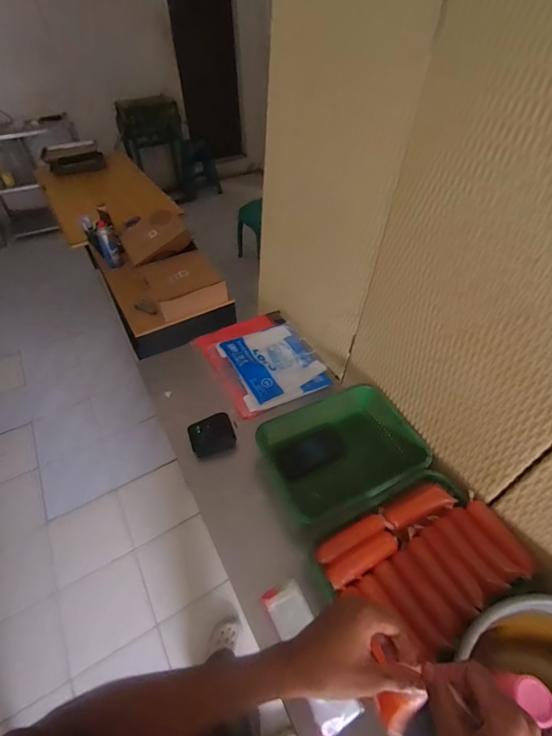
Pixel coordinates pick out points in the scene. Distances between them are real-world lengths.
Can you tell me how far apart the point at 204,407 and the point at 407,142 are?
76.8cm

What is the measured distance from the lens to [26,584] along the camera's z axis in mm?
1450

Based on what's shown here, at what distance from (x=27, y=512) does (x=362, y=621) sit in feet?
5.894

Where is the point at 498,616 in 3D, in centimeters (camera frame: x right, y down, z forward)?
(33.5, 37.4, 55.0)

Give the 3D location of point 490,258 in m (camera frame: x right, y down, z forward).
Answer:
(0.346, -0.176, 0.588)

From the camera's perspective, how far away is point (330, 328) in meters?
1.130

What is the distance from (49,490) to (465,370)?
183.5 centimetres

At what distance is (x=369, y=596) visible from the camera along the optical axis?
0.622 meters

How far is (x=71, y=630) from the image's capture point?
135.8cm

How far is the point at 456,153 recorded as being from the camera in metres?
0.596

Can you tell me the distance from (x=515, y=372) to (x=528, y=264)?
17.5 cm

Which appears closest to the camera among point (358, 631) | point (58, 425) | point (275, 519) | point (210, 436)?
point (358, 631)

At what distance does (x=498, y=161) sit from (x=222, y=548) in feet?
2.859

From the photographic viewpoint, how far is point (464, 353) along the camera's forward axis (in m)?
0.685

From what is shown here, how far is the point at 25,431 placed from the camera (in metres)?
1.866

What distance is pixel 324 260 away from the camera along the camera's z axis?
1047mm

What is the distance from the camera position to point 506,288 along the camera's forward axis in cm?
57.6

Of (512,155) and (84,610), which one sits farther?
(84,610)

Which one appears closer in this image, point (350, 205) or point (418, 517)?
point (418, 517)

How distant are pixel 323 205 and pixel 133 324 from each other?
2.861 feet

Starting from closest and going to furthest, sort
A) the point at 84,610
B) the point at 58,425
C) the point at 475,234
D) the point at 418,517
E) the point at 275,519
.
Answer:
the point at 475,234 < the point at 418,517 < the point at 275,519 < the point at 84,610 < the point at 58,425

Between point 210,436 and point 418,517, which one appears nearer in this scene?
point 418,517

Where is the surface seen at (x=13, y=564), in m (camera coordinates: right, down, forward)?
(-1.070, 0.803, 1.490)
